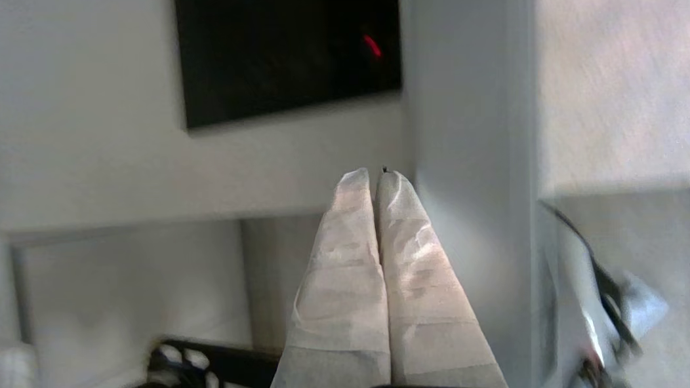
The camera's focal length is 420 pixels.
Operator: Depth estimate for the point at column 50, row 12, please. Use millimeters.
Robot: 519 millimeters
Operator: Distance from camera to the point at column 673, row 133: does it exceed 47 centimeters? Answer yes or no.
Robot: no
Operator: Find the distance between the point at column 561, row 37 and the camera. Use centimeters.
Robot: 33.3 centimeters
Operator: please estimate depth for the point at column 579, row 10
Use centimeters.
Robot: 32.7 centimeters
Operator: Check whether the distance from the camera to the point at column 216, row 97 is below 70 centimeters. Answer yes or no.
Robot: yes
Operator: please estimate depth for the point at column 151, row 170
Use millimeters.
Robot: 484 millimeters
